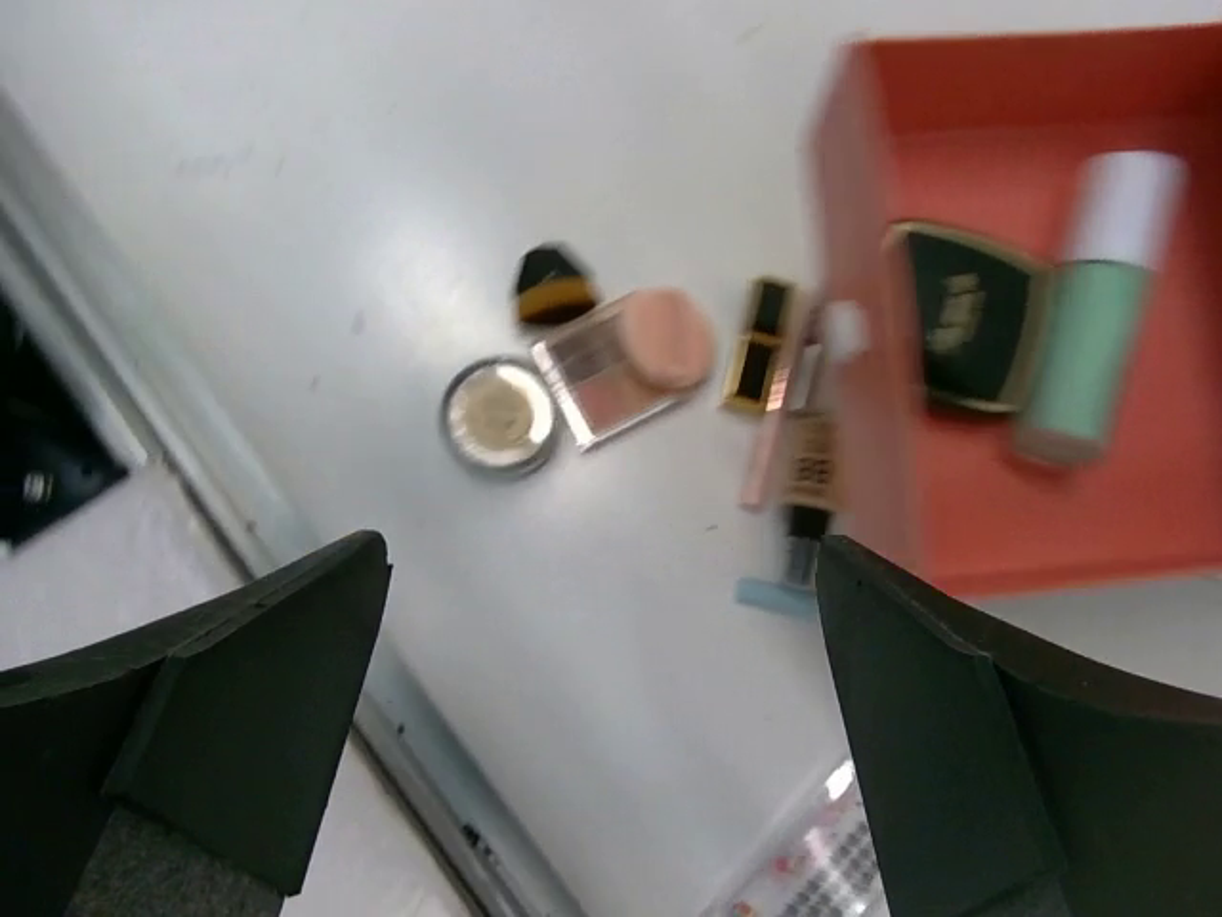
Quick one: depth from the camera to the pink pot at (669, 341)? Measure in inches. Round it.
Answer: 16
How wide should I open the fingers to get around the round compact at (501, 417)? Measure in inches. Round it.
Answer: 2
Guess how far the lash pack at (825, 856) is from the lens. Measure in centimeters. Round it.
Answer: 39
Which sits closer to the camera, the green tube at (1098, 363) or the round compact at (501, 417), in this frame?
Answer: green tube
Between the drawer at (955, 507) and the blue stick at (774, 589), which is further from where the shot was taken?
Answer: blue stick
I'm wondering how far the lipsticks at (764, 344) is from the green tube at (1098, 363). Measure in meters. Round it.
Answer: 0.18
